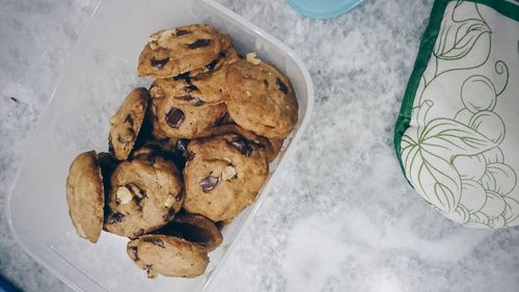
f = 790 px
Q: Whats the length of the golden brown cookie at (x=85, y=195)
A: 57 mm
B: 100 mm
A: A
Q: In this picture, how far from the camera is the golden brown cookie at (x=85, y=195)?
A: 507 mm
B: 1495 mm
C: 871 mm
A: A
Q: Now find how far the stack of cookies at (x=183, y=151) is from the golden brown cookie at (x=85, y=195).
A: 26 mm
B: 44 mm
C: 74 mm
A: C
